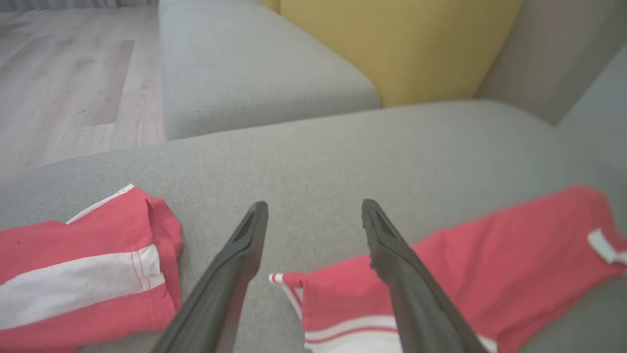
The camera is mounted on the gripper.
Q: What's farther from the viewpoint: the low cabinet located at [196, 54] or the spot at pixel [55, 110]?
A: no low cabinet visible
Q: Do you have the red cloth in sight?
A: yes
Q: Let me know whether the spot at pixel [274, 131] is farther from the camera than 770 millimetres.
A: no
